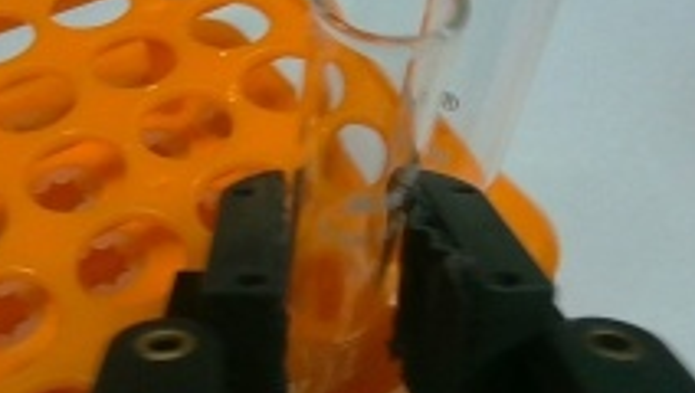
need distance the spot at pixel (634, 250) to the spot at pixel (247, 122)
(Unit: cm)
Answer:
10.7 cm
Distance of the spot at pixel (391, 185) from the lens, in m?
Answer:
0.079 m
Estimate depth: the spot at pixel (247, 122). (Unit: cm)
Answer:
14.1 cm
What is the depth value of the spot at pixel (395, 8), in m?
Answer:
0.071 m
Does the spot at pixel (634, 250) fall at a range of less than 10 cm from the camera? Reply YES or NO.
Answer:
NO
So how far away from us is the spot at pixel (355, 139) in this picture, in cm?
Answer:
7.3 cm
